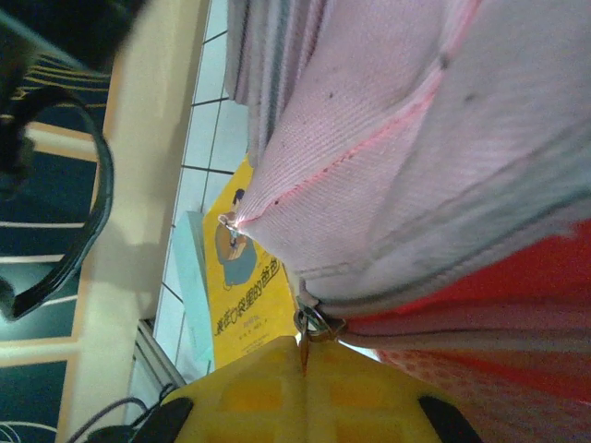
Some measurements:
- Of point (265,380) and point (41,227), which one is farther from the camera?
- Point (41,227)
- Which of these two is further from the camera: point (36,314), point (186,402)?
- Point (36,314)
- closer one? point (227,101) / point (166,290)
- Point (227,101)
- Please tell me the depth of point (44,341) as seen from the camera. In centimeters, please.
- 60.4 centimeters
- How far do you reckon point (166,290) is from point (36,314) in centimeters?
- 21.6 centimeters
